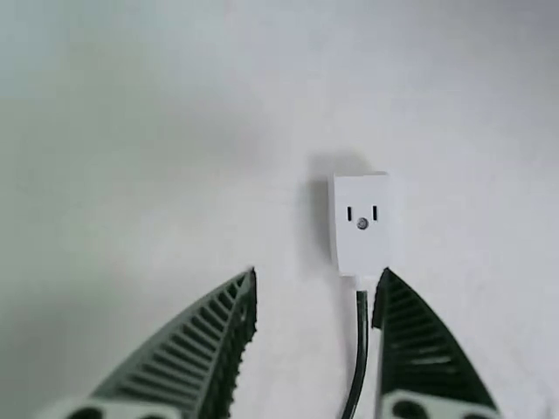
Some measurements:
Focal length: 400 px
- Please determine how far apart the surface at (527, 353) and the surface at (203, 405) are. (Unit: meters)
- 0.180 m.
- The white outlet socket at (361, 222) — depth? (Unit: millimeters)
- 179 mm.
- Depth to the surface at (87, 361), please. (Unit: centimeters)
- 19.3 cm.
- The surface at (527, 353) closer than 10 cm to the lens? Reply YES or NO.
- NO.
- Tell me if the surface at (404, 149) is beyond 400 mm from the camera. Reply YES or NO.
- NO.
